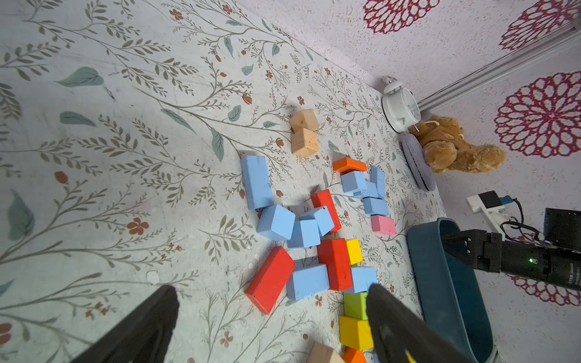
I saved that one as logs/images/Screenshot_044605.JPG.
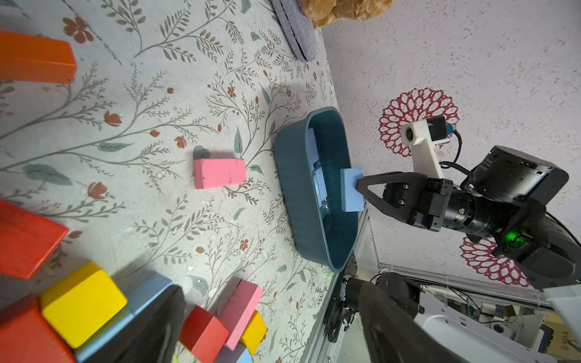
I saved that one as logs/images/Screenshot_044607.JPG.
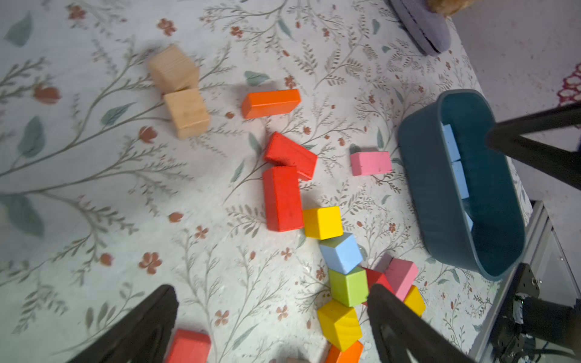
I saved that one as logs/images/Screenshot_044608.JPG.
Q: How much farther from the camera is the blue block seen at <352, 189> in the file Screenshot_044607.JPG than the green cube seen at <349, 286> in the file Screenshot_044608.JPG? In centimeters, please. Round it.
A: 10 cm
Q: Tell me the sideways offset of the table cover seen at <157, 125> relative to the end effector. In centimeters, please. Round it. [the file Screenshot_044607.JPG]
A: left 11 cm
